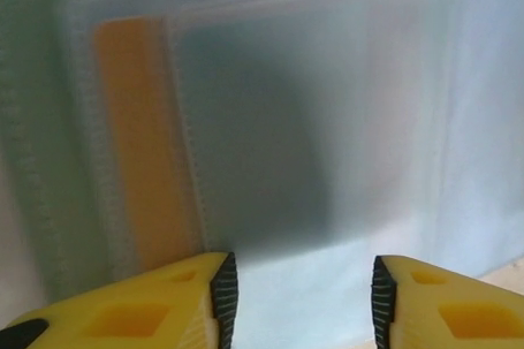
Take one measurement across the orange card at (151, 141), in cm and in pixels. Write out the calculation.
Physical size: about 1.1 cm
Opposite edges: (115, 148), (180, 136)
Size in pixels = sqrt((180 - 115)^2 + (148 - 136)^2) = 66 px
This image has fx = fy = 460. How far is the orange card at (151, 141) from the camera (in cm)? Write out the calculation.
Distance = focal length * physical size / size in pixels = 460 * 1.1 / 66 = 7.7 cm
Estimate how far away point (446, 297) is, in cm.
7.1
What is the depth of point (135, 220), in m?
0.085
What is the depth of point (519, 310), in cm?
6.7
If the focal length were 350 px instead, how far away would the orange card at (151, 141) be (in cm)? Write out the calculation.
Distance = focal length * physical size / size in pixels = 350 * 1.1 / 66 = 5.8 cm
